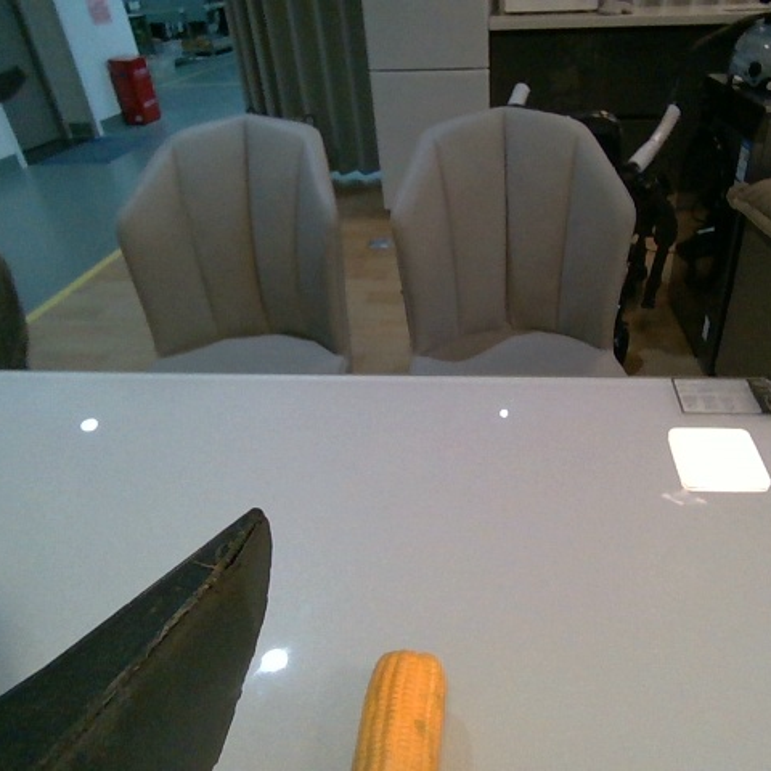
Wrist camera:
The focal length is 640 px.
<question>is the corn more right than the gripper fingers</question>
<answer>No.</answer>
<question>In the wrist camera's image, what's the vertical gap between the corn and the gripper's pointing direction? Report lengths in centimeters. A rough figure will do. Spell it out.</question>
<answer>Down: twenty-seven centimetres.</answer>
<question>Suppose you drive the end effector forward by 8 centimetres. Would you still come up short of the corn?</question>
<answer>Yes.</answer>
